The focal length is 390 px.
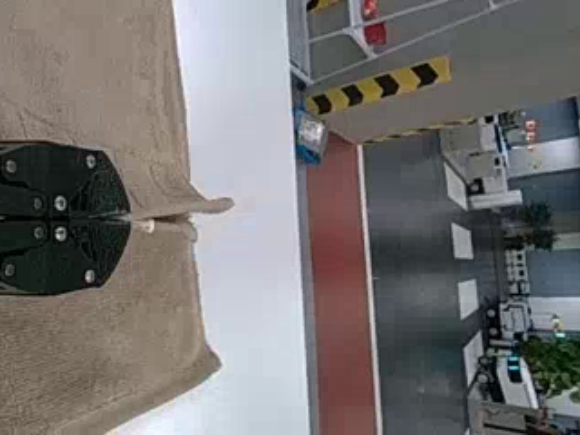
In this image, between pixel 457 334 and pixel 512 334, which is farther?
pixel 512 334

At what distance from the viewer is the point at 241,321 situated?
38.1 centimetres

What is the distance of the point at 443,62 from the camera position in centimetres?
194.7

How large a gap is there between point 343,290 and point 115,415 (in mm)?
2470

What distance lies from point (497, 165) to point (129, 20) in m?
9.151

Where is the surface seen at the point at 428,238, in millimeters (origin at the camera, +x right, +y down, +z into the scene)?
(1641, 248, 4825)

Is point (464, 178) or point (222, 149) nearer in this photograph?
point (222, 149)

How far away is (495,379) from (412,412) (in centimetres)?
373.8

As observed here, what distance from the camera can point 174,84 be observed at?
12.56 inches

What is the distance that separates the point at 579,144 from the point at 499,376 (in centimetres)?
849.0

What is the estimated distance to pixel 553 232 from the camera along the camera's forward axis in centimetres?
1203.0

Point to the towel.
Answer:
(89,354)

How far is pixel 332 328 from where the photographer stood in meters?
2.459

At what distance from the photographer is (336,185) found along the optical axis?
2.737m

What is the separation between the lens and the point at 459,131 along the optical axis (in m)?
6.622

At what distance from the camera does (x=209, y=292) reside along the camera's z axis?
13.61 inches

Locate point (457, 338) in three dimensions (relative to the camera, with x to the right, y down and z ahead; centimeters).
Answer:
(230.6, 167.0, 561.6)
